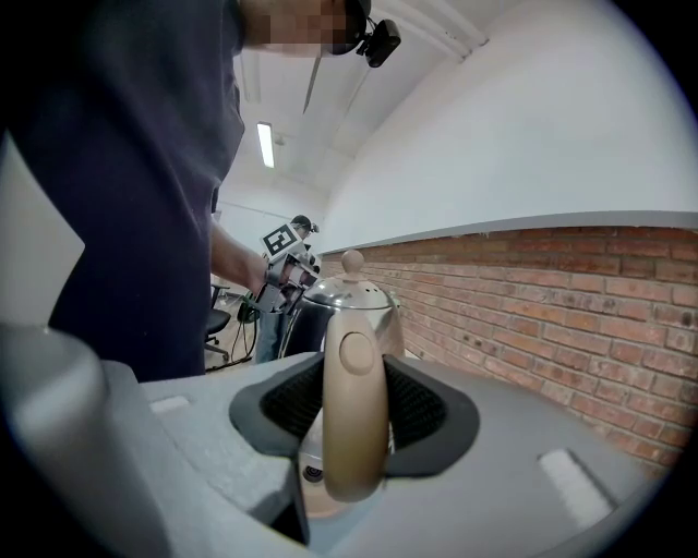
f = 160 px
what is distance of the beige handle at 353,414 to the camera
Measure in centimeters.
~7.6 centimeters
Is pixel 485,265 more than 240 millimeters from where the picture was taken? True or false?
true
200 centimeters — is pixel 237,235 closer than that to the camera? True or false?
false
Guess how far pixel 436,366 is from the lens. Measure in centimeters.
~8.6 centimeters
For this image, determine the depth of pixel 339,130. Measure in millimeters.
~2010 millimeters
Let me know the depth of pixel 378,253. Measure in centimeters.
~137.1 centimeters
